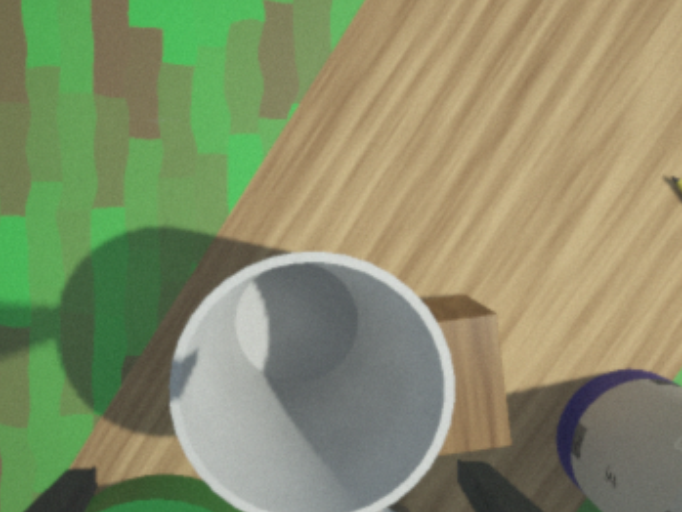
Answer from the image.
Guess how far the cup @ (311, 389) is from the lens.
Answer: 11.3 in
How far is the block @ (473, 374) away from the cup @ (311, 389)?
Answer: 2.8 in
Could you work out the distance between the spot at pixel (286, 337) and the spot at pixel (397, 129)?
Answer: 4.2 in
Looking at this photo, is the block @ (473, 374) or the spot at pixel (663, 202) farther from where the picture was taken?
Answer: the spot at pixel (663, 202)
